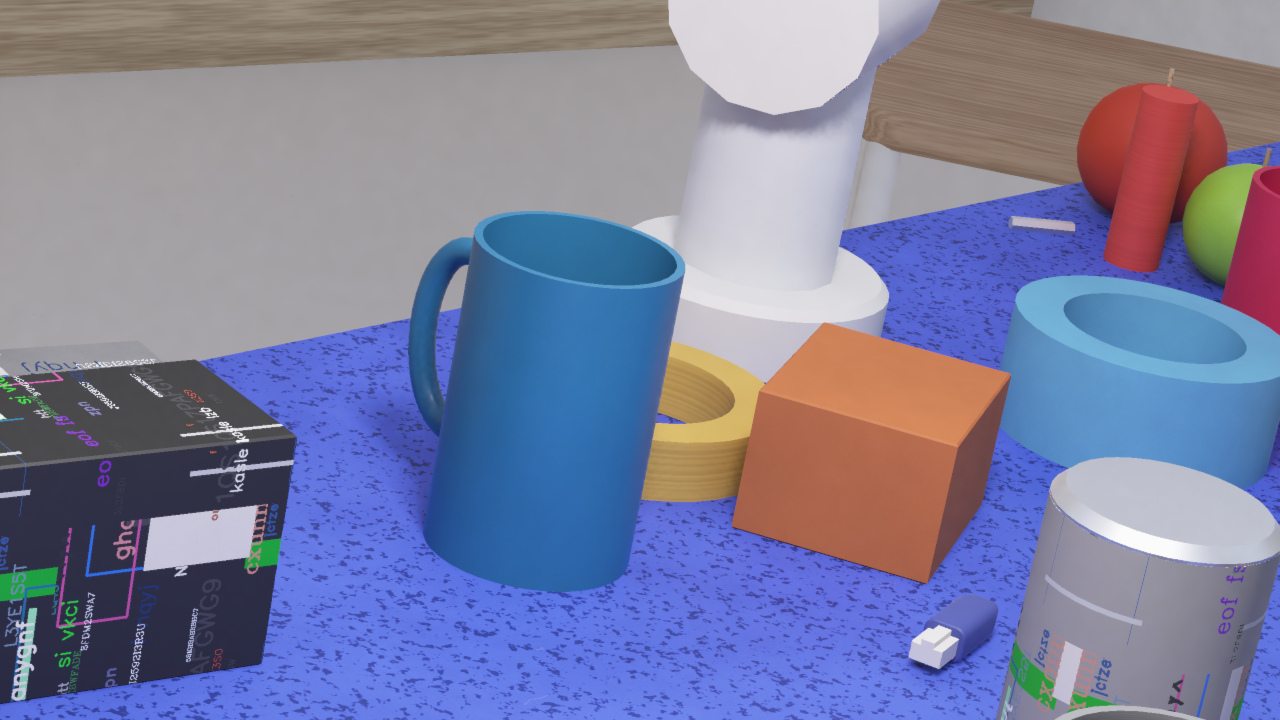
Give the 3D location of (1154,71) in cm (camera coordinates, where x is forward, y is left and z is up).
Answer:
(318.3, -45.2, 25.3)

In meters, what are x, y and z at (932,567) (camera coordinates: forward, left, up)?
(1.313, -0.106, -0.075)

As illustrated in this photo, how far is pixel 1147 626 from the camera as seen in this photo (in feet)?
3.61

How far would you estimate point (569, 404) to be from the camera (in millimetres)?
1224

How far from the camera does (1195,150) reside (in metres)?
1.74

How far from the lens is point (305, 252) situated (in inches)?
146.76

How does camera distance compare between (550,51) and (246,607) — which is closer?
(246,607)

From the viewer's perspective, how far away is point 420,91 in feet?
14.20

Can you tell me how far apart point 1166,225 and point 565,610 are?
56.1cm

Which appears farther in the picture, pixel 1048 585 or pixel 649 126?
pixel 649 126

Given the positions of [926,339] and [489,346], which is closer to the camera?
[489,346]

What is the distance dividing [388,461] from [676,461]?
10.6cm

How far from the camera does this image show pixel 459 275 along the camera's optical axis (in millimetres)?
3746

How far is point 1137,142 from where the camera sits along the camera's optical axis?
1.69 metres

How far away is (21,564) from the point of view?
1.08 m

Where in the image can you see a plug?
[955, 631]

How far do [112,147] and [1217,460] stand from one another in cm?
262.6

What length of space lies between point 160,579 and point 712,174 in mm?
422
